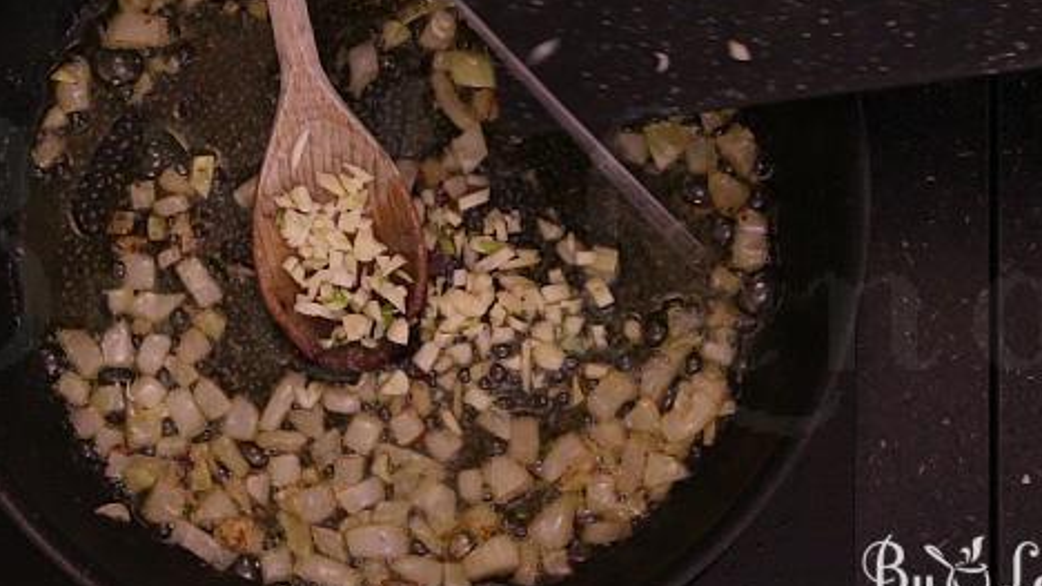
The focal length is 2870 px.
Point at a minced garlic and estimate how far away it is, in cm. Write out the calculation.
Pixel: (343, 261)
Endpoints: (317, 177), (377, 344)
Apparent span = sqrt((377 - 317)^2 + (344 - 177)^2) = 177 px
Physical span ≈ 5.0 cm
Depth = focal length * physical span / apparent span = 2870 * 5.0 / 177 = 81.1 cm
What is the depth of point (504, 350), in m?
0.816
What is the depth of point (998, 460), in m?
0.828
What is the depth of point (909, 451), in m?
0.825
